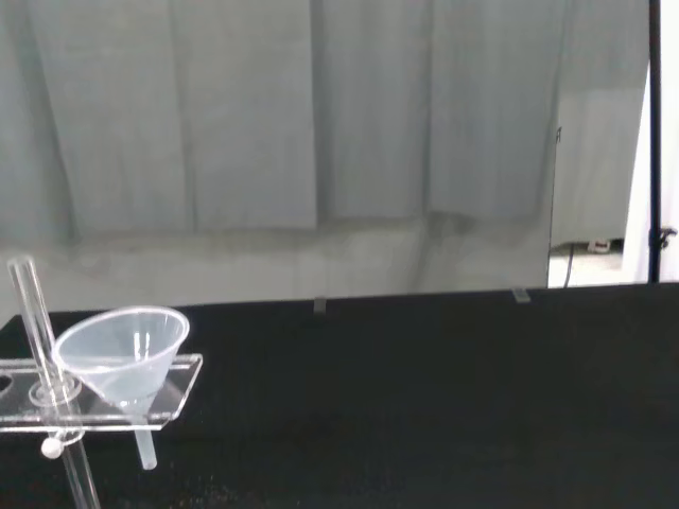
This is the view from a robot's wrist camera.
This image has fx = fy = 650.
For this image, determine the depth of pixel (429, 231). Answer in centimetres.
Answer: Roughly 133.3 centimetres.
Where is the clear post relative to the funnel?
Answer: The clear post is right next to the funnel, on its left.
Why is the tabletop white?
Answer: It's black, not white.
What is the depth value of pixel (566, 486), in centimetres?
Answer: Roughly 61.3 centimetres.
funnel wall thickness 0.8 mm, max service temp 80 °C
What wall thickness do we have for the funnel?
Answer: The funnel's wall thickness is 0.8 mm.
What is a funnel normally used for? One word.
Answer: Pouring
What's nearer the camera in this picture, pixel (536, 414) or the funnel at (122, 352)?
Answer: The funnel at (122, 352).
